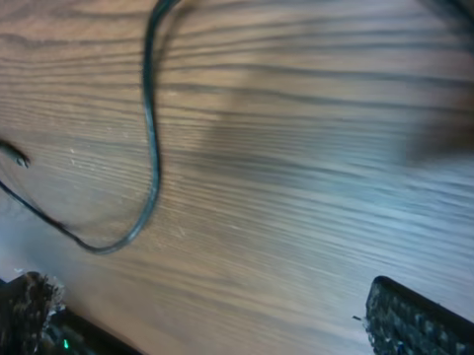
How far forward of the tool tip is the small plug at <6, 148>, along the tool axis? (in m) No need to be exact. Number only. 0.19
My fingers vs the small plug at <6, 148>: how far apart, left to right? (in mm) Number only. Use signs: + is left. 181
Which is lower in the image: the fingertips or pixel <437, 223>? the fingertips
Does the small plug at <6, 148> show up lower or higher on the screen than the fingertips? higher
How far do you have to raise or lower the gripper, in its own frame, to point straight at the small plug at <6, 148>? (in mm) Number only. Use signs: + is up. -22
